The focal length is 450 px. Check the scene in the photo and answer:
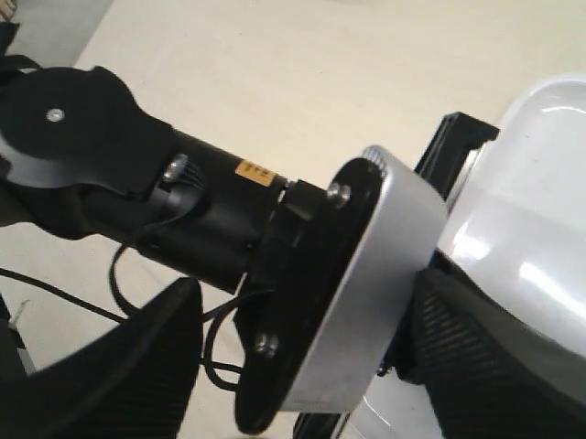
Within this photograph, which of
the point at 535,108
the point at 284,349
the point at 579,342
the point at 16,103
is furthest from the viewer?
the point at 535,108

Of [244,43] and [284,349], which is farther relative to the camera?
[244,43]

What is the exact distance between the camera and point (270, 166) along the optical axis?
15.88 inches

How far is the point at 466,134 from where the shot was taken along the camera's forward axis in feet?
0.570

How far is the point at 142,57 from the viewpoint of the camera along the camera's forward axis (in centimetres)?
58.3

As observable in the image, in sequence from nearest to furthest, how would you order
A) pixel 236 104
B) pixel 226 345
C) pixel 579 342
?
pixel 579 342
pixel 226 345
pixel 236 104

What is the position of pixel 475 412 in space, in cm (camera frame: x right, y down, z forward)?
(3.3, 3.9, 8.3)

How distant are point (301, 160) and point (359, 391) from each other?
27.3 cm

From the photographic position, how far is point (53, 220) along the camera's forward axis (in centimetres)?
18.3

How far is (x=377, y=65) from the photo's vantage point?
376mm

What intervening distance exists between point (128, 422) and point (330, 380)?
6.2 cm

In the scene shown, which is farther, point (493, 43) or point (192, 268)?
point (493, 43)

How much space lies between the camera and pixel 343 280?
0.112 meters

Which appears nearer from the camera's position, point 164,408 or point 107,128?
point 164,408

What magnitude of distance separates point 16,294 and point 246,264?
1.700 feet

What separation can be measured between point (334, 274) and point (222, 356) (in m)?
0.286

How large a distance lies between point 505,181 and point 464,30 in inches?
5.03

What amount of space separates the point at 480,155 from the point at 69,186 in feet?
0.812

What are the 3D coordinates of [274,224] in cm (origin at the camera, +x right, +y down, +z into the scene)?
(-0.7, 0.9, 16.6)

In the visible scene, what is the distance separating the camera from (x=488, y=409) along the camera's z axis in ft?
0.254

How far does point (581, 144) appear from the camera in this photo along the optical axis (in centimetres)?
27.3

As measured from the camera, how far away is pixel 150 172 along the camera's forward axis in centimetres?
17.0

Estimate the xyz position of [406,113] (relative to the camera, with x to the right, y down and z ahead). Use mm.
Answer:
(87, -67, 346)
